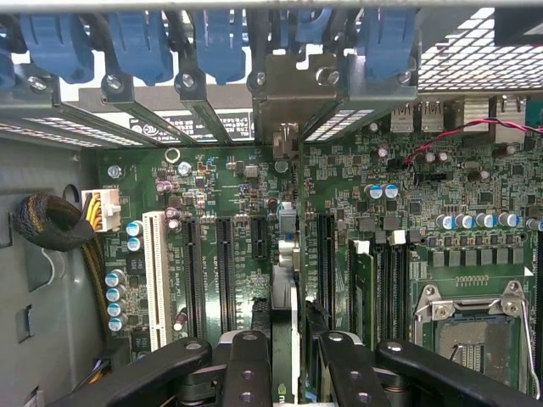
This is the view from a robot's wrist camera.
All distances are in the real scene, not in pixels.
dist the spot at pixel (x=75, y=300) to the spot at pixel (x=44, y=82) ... 13 cm.
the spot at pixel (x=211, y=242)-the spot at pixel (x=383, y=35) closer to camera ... The spot at pixel (x=383, y=35).
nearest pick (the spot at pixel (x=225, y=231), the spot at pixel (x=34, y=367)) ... The spot at pixel (x=34, y=367).
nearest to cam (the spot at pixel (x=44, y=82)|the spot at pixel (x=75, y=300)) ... The spot at pixel (x=44, y=82).
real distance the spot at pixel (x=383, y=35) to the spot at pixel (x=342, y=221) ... 14 cm.
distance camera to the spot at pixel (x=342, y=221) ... 21 cm.
